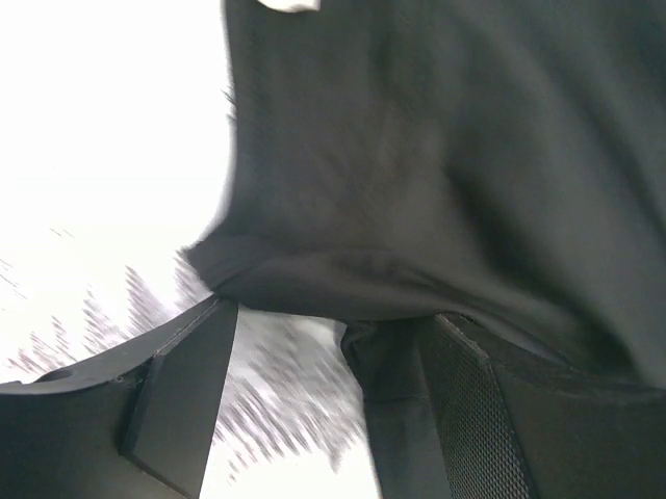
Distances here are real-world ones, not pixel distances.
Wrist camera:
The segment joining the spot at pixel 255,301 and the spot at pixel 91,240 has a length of 65 millimeters.
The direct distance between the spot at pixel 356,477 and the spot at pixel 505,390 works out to 116 millimeters.
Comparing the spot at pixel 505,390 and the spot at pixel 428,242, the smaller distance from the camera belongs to the spot at pixel 505,390.
